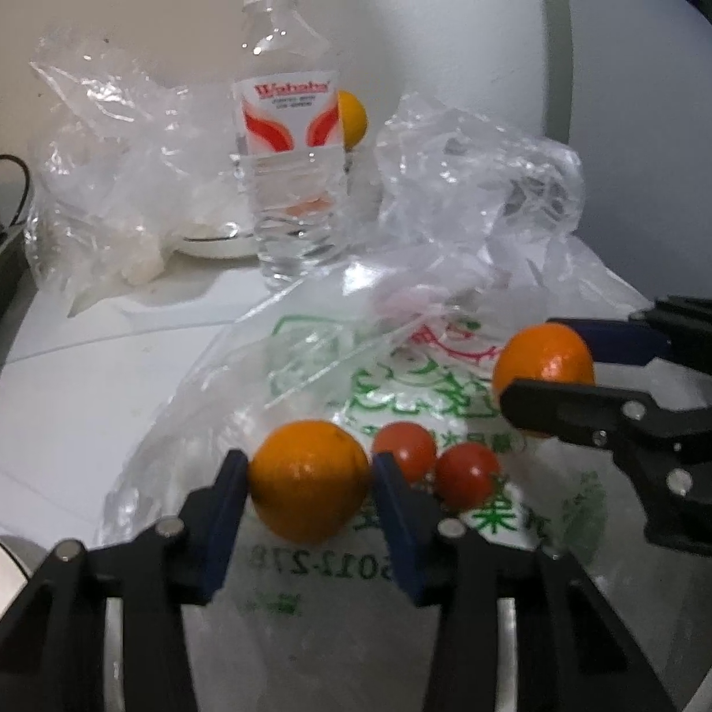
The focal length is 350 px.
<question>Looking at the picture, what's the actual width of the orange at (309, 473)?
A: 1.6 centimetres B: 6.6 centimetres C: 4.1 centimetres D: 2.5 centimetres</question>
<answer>C</answer>
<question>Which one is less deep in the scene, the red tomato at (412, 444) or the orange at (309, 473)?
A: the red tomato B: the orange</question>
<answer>B</answer>
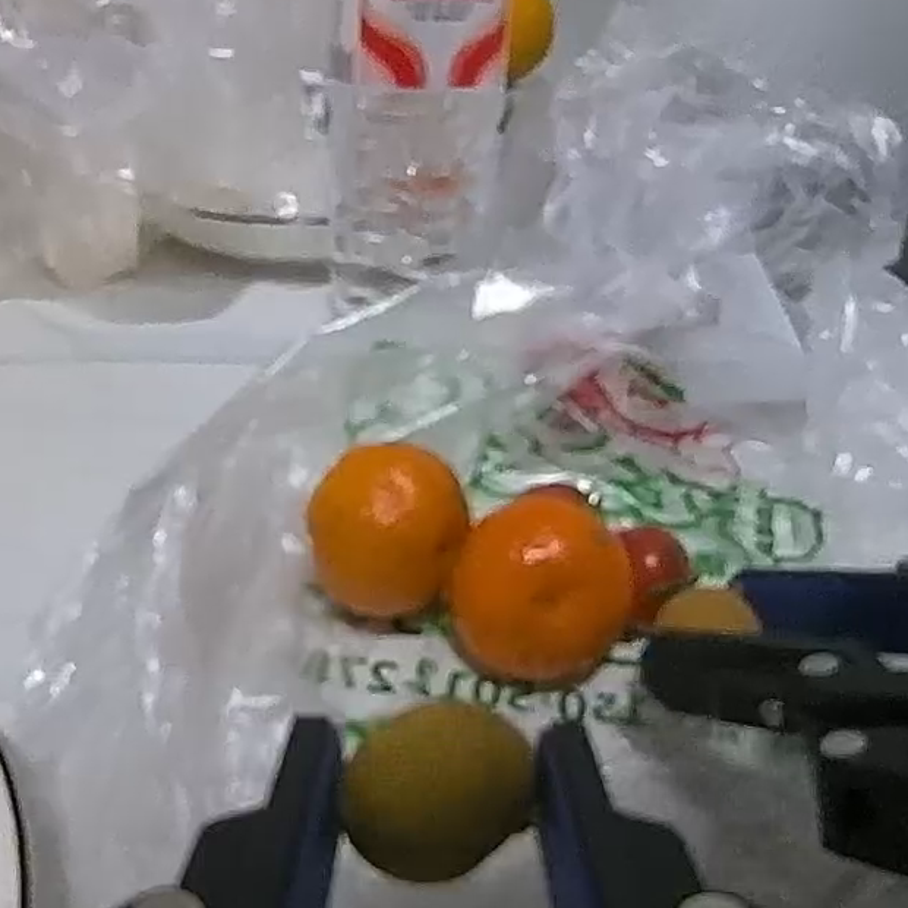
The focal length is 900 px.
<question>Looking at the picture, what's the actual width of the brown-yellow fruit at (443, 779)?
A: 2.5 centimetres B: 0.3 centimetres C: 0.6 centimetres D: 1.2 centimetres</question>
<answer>A</answer>
